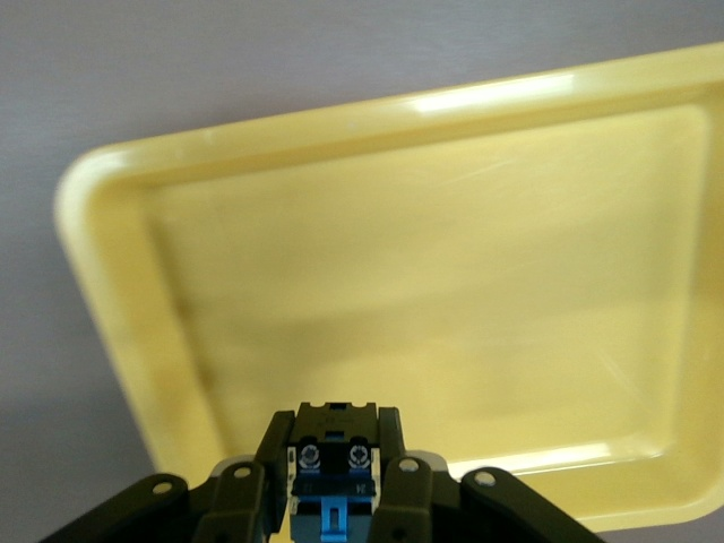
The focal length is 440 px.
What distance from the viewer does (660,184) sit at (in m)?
0.218

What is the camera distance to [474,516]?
0.337 ft

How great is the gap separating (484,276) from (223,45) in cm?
17.0

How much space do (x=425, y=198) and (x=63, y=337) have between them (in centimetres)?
21.7

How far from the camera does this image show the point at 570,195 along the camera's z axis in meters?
0.220

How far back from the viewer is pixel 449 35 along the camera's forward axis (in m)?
0.194

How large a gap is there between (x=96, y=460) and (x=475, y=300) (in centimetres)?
25.8

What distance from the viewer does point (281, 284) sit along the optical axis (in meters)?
0.236

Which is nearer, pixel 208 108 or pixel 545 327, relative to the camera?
pixel 208 108

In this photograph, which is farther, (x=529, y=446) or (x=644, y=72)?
(x=529, y=446)

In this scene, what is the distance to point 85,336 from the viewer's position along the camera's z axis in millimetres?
247

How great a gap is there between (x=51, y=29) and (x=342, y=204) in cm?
15.0

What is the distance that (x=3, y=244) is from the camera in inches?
9.00

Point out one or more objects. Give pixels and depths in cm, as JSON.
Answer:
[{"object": "black-and-blue yellow-capped button", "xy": [332, 464], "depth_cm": 13.8}]

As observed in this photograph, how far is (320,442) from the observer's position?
0.138 m

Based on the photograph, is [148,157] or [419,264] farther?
[419,264]

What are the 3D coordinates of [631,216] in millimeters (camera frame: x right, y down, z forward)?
(138, -29, 224)

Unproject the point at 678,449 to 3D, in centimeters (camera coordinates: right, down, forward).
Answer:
(19.5, 11.0, 27.0)
